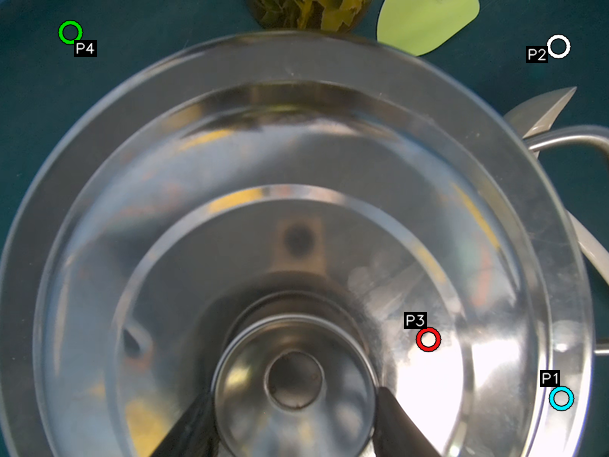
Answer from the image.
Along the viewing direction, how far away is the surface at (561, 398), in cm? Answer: 11.1
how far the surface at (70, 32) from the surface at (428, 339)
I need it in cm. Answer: 42.9
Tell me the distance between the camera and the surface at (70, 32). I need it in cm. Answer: 28.1
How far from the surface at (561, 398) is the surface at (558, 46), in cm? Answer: 32.9
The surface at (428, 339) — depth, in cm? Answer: 11.4
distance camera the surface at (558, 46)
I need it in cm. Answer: 27.6
